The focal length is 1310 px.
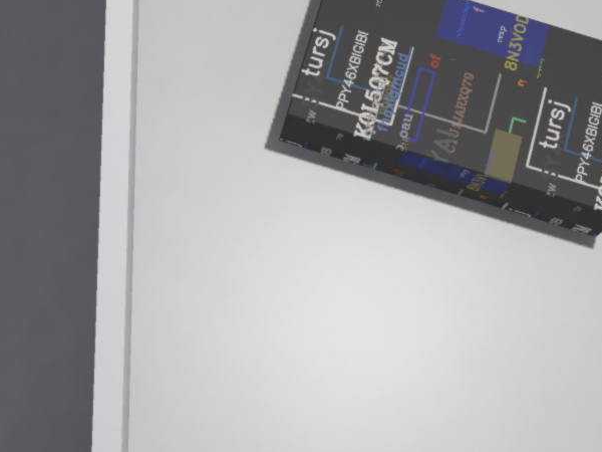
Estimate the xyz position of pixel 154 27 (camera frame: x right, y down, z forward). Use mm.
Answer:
(-78, -106, 695)

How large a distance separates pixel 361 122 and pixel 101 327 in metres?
0.262

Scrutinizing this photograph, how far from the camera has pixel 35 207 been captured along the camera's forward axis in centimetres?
65.6

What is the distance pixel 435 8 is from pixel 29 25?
0.697 feet

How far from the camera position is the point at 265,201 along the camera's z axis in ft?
2.212

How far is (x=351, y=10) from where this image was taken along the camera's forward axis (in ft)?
2.197

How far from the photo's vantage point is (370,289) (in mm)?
667

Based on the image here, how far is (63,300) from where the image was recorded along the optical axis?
2.112ft

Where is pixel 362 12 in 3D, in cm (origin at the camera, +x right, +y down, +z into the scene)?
(3.2, -10.9, 67.0)

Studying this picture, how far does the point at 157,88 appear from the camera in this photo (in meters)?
0.685

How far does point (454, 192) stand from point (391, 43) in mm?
84

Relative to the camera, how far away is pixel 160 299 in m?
0.653

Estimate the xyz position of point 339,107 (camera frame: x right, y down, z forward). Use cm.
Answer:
(1.9, -5.9, 65.3)

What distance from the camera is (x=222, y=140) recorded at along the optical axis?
26.81 inches

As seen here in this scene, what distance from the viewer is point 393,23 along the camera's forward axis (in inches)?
26.39
